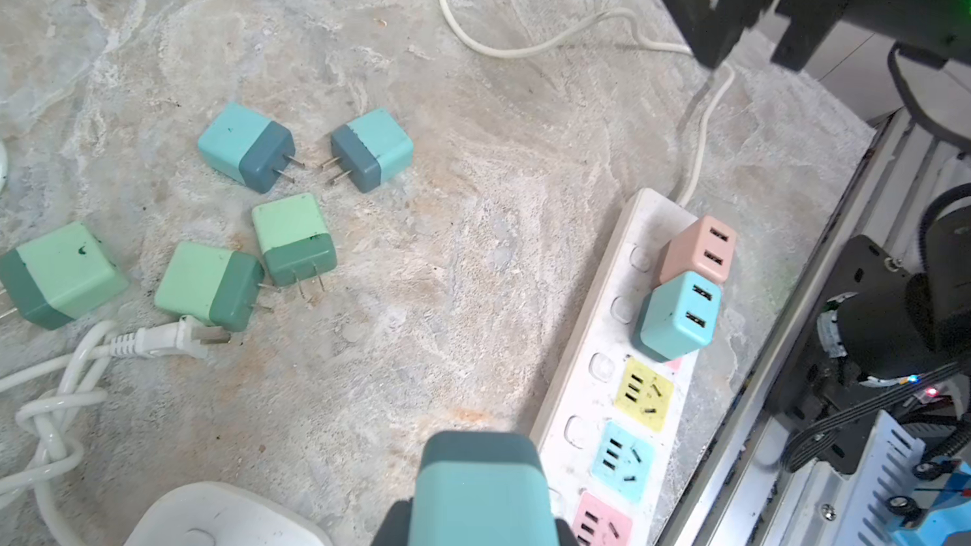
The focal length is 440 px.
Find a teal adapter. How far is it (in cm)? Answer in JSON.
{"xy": [678, 316], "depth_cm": 25.1}
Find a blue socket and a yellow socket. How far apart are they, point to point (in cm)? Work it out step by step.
Blue socket: at (620, 462), depth: about 26.2 cm
Yellow socket: at (643, 392), depth: about 28.0 cm
Difference in the image plane: about 4.0 cm
Depth difference = 28.0 - 26.2 = 1.8 cm
Distance = sqrt(difference in the image plane^2 + depth difference^2) = sqrt(4.0^2 + 1.8^2) = 4.4 cm
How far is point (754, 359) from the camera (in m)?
0.34
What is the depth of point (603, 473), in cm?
25.8
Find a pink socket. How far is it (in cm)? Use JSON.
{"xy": [601, 532], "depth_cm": 24.6}
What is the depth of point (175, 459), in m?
0.24
